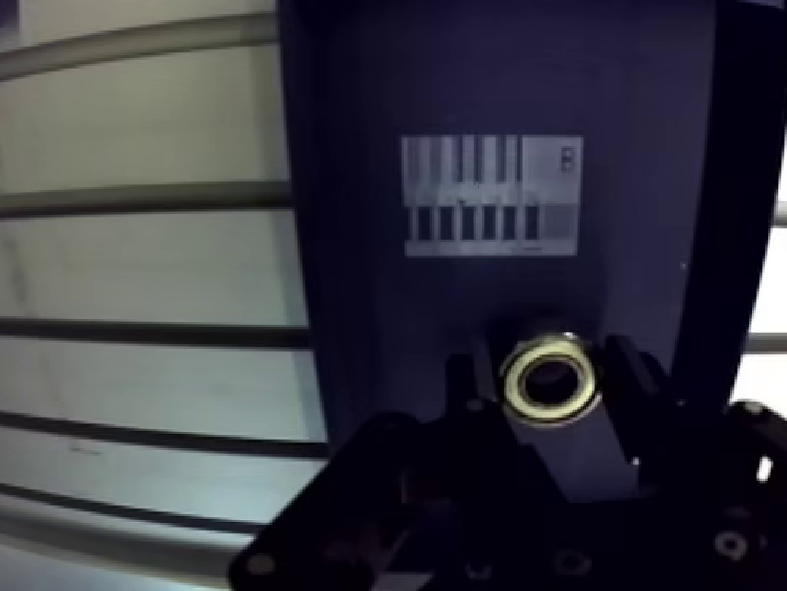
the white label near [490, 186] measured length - 0.050 meters
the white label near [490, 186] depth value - 0.165 meters
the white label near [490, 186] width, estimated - 0.035 meters
